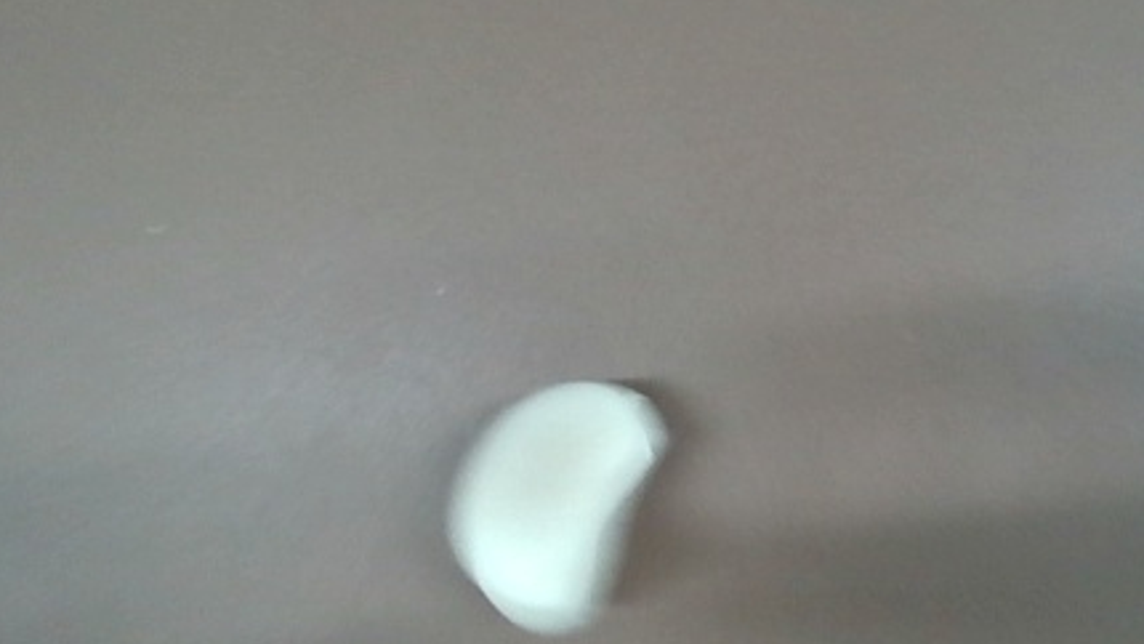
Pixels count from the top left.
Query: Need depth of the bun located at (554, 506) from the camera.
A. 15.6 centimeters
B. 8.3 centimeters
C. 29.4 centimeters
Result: C
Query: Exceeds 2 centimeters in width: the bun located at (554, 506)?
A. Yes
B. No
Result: A
